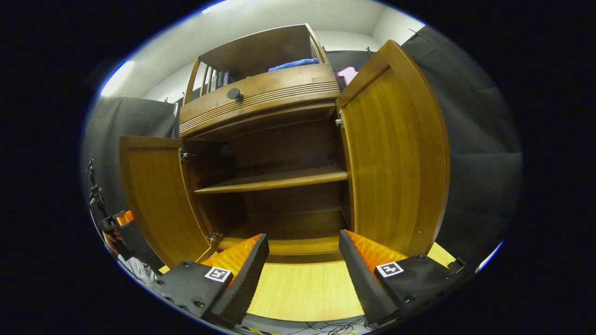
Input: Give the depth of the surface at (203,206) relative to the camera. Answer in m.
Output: I'd estimate 0.551 meters.
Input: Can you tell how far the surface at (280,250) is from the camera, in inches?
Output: Roughly 20.8 inches from the viewpoint.
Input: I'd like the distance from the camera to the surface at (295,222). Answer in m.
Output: About 0.784 meters from the camera.
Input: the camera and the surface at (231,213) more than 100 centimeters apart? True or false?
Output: False
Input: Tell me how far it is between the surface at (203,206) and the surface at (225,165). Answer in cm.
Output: Best guess: 31.5 centimeters.
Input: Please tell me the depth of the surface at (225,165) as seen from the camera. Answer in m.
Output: It's roughly 0.778 meters from the lens.
